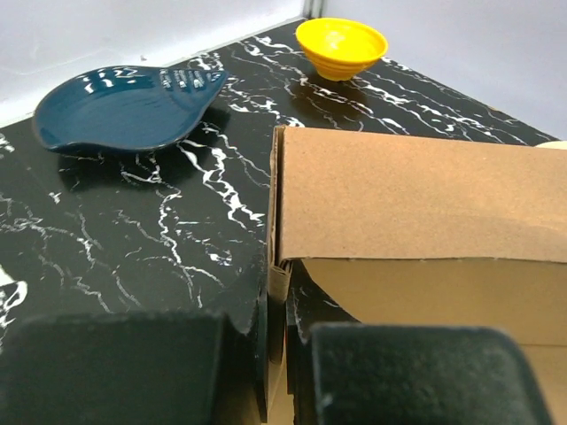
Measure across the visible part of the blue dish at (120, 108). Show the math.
True size ≈ 16.7 cm
Edges: (36, 108), (205, 108)
Size in the image = 205 - 36 = 169 px
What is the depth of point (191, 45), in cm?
51.2
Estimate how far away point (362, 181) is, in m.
0.105
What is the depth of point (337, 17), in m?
0.644
